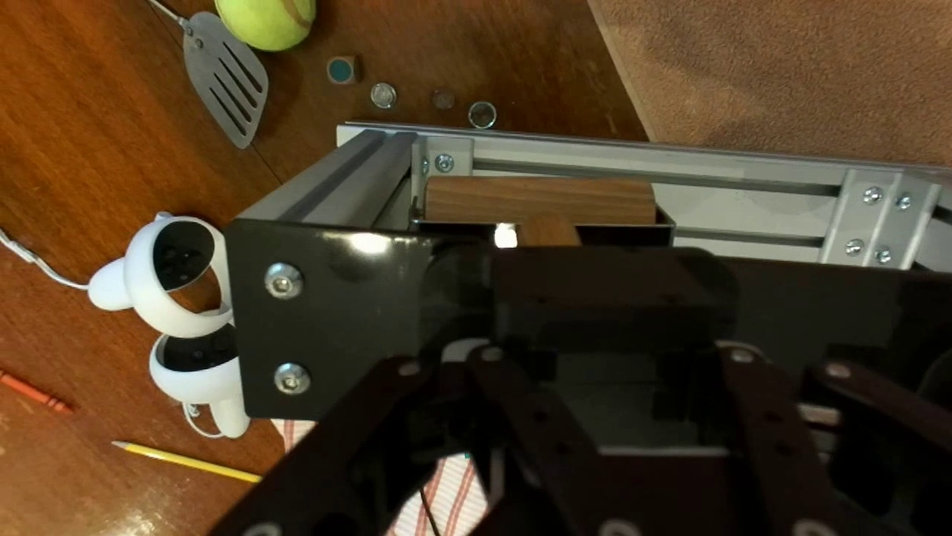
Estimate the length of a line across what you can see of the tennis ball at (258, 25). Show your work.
Physical size ≈ 5.4 cm
Edge pixels: (225, 25), (311, 25)
Apparent size = 311 - 225 = 86 px
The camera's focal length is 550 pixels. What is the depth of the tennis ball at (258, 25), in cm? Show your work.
Distance from the camera = focal length · physical size / apparent size = 550 · 5.4 / 86 = 34.5 cm
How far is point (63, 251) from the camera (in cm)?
47.3
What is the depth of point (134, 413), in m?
0.537
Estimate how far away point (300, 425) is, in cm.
51.2
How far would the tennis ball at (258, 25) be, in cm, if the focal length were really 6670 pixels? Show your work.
Distance from the camera = focal length · physical size / apparent size = 6670 · 5.4 / 86 = 418.8 cm
